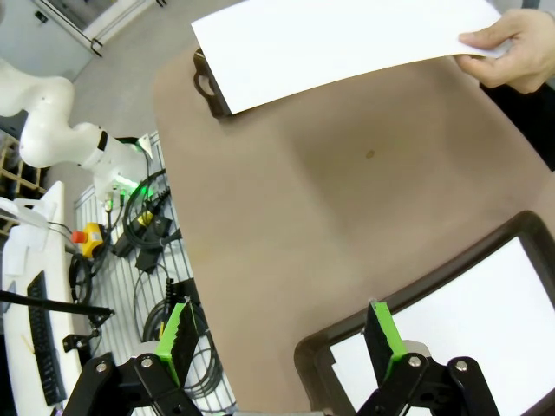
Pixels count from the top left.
Range to the point at (x=323, y=252)?
a) 0.450 m
b) 0.251 m
c) 0.140 m
a

How far are the point at (x=127, y=111) and the point at (x=323, y=252) from each other?
a) 4.610 m
b) 2.552 m
b

Report the point-to-point distance between the point at (x=332, y=400) and the point at (x=384, y=361).
a) 0.332 m
b) 0.071 m
c) 0.153 m
a

What is the distance between the camera and the point at (x=436, y=45)?
a) 0.243 m
b) 0.151 m
a

From this vantage point, how far off is the point at (x=384, y=361)?
a) 0.457 m
b) 0.101 m
c) 0.215 m
b

Give me the direct distance from the point at (x=201, y=341) to the point at (x=436, y=45).
a) 1.239 m
b) 0.664 m
b

How far does the point at (x=201, y=341) lie from the point of view of this shot?
a) 0.280 m
b) 0.420 m
c) 0.630 m
d) 0.944 m
c

